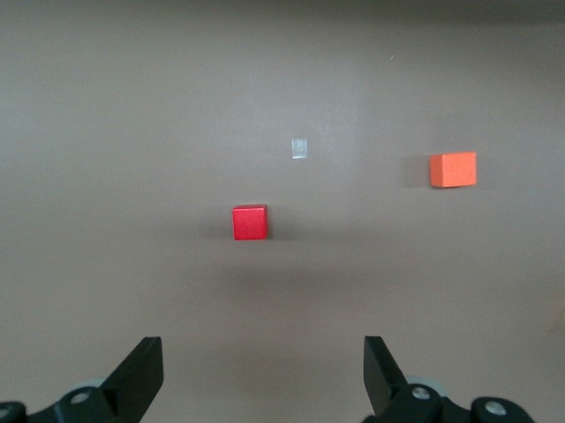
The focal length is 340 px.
Seen from the camera, the offset of the red block @ <250, 218> from the small pale scrap @ <298, 143> is 3.0 inches left, 4.7 inches down and 1.1 inches back.
Relative to the orange cube @ <452, 169>, the red block @ <250, 218> is, in the camera's directions, 11.9 inches left, 2.9 inches down and 0.5 inches forward.
